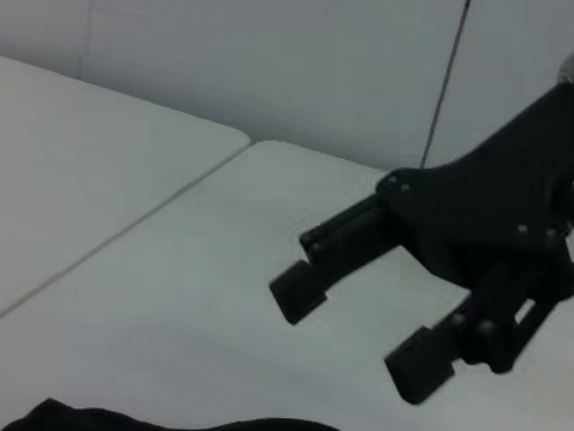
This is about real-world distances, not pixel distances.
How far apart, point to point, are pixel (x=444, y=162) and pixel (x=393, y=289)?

Somewhere around 252 mm.

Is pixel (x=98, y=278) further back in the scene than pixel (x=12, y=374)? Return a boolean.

true

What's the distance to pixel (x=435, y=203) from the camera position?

Somewhere near 357 mm.

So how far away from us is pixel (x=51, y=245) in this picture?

Estimated at 595 mm.

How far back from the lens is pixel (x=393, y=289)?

635 mm, roughly.

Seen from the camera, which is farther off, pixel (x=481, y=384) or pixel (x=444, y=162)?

That would be pixel (x=444, y=162).

